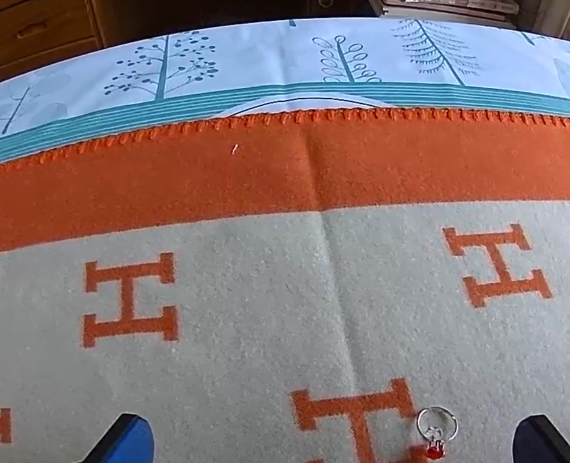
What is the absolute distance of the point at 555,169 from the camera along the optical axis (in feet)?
0.742

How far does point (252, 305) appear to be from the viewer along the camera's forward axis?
17.8cm

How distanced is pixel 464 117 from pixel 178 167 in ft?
0.574

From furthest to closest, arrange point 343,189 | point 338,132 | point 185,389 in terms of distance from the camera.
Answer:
point 338,132 > point 343,189 > point 185,389

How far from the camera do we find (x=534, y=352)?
15.9 centimetres

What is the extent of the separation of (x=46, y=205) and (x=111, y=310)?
0.088m

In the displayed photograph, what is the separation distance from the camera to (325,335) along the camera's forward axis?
0.168 meters

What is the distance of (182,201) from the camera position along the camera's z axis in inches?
8.36

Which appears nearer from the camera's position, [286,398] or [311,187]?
[286,398]

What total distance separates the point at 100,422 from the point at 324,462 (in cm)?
9.1

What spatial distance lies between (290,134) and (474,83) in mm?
149

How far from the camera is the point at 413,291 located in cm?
17.9

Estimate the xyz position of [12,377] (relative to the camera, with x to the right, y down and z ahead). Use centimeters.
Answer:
(-12.7, 6.0, 15.9)

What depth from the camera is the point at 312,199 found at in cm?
21.1

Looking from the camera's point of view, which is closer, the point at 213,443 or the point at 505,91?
the point at 213,443

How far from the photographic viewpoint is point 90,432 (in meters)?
0.146

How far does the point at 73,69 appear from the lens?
1.014ft

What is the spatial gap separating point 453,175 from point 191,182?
0.140m

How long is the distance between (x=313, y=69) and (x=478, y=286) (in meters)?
0.186

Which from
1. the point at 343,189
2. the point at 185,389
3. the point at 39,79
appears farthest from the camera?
the point at 39,79

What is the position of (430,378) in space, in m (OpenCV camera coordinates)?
(0.058, 0.058, 0.155)

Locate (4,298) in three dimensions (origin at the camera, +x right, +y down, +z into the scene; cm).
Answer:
(-14.5, 2.8, 18.4)

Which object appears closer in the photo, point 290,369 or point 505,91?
point 290,369
